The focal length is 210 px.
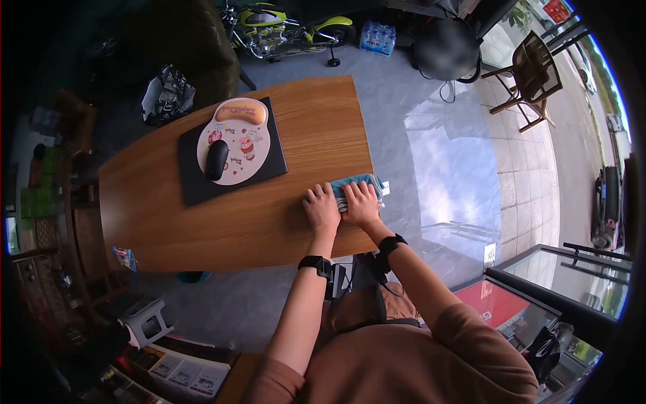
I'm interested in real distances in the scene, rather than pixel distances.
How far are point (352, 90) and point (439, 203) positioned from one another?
3.484 ft

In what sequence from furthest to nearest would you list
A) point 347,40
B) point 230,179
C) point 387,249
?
1. point 347,40
2. point 230,179
3. point 387,249

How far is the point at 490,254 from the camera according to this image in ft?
4.045

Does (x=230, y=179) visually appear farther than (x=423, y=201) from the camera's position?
No

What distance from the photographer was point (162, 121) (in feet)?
2.341

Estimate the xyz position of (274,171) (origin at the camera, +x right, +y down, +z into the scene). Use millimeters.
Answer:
(-120, -83, 502)

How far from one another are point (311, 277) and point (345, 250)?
208 mm

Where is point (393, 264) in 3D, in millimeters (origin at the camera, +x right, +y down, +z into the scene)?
(130, 109, 353)

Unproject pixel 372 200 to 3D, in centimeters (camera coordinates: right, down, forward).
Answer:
(11.4, -1.0, 46.1)

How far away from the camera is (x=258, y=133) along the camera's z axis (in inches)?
19.50

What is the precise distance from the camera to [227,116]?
48.3cm

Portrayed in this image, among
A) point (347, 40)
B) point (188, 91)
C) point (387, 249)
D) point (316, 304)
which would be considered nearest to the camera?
point (316, 304)

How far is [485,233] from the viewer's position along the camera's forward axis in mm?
1256

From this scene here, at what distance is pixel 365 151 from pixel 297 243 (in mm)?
296

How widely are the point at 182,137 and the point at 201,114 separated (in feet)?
0.294

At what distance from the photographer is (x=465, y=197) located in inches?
48.39

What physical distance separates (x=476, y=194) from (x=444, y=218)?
360 mm

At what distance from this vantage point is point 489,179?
122.0cm

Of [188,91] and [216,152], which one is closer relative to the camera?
[216,152]

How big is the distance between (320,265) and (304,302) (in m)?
0.078

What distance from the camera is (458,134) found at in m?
1.211

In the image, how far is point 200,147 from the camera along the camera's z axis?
0.497m
